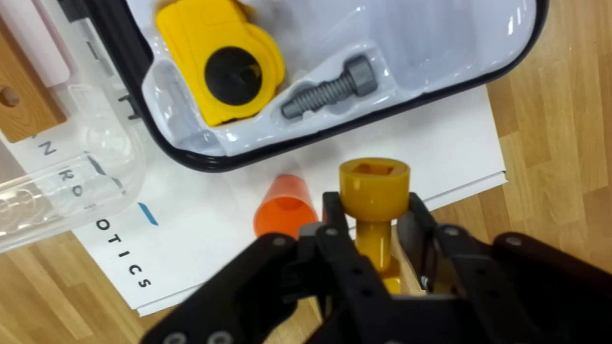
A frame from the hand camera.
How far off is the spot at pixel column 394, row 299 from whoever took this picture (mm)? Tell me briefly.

Looks like 96 mm.

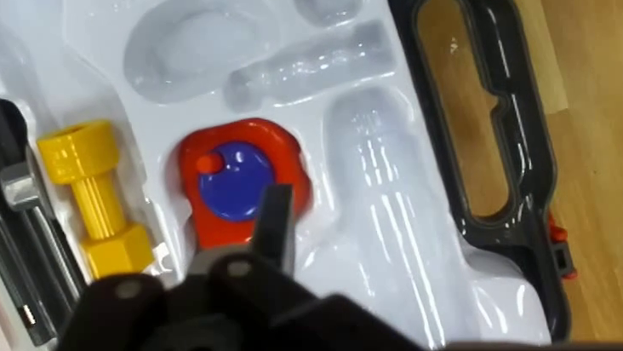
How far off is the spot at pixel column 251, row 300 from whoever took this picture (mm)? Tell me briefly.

Looks like 109 mm.

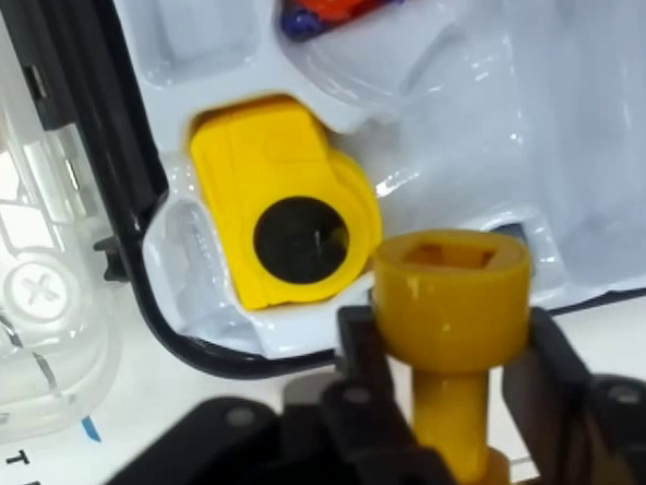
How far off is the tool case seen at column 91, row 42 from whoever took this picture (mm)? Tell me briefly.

Looks like 246 mm.

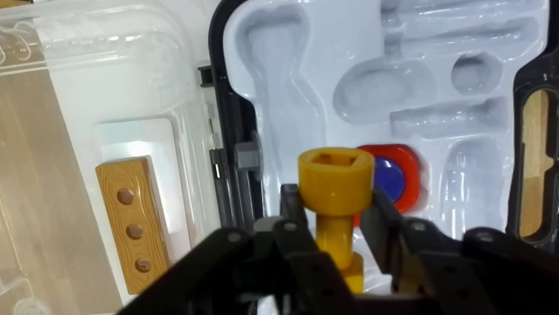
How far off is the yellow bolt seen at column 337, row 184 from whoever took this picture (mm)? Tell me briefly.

Looks like 146 mm.

